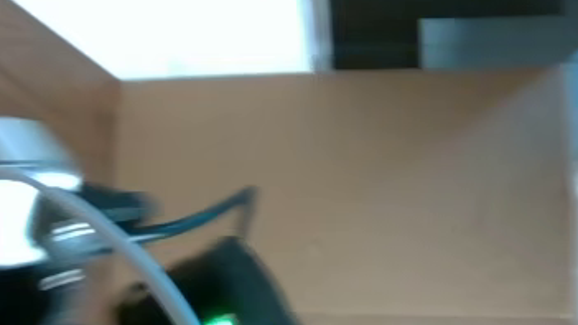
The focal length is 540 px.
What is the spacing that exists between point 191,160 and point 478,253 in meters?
0.503

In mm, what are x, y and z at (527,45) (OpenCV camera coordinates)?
(393, -193, 931)

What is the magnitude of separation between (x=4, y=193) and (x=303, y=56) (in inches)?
29.84

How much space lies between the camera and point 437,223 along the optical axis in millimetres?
894

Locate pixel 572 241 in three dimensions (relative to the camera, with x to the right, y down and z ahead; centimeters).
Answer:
(45.0, 12.8, 88.2)

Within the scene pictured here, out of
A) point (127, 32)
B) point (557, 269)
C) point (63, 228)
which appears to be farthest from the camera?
point (557, 269)

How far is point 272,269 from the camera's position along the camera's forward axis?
89.8 centimetres

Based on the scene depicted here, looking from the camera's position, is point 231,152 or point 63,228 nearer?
point 63,228

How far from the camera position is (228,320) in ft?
0.669

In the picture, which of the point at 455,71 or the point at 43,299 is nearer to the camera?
the point at 43,299

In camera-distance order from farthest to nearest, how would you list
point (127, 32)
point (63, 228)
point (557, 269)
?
point (557, 269), point (127, 32), point (63, 228)

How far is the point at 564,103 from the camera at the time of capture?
91.3 cm

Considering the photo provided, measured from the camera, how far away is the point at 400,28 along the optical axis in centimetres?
90.7

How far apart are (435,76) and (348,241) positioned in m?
0.314

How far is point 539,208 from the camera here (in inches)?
35.04

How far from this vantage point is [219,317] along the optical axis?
204 millimetres

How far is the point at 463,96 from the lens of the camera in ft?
3.028

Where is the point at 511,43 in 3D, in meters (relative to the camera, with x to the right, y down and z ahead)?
(0.367, -0.196, 0.931)

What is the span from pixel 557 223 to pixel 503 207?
0.287 feet

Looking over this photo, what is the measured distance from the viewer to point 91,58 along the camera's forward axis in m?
0.862

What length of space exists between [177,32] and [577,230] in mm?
696

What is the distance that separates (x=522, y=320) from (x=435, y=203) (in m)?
0.230
